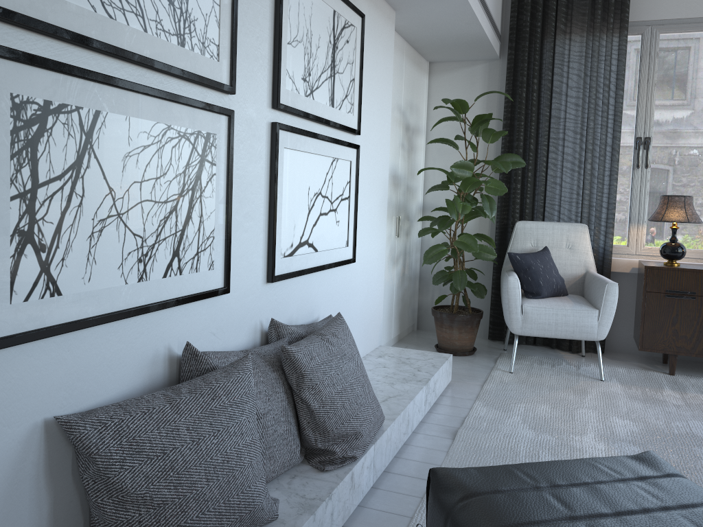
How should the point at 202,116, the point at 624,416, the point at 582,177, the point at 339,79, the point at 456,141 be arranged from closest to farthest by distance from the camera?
the point at 202,116 < the point at 339,79 < the point at 624,416 < the point at 582,177 < the point at 456,141

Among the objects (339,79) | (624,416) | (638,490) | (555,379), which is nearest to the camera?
(638,490)

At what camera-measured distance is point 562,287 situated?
3.51 metres

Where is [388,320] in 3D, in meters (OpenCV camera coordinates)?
(0.22, 0.49, 3.69)

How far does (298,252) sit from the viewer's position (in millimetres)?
2167

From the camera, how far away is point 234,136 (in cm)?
176

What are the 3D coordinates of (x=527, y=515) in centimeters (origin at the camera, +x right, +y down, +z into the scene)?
(31, 49, 107)

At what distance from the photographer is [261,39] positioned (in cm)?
187

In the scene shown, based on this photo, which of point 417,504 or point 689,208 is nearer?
point 417,504

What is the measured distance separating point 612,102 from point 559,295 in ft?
4.15

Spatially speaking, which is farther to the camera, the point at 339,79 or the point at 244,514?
the point at 339,79

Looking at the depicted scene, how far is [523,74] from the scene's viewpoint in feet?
12.7

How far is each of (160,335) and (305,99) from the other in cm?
103

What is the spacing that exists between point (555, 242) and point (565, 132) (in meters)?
0.71

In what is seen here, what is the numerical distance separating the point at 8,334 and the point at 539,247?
3.21 metres

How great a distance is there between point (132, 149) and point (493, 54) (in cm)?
312

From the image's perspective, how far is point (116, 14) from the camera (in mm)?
1271

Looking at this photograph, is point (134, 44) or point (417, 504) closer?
point (134, 44)

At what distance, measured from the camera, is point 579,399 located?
2901 mm

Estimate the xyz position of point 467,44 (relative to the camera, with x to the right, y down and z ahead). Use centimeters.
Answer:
(71, -119, 373)

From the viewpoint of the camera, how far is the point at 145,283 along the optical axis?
1413 mm

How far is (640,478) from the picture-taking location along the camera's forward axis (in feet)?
4.09

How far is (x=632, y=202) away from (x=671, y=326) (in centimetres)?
86
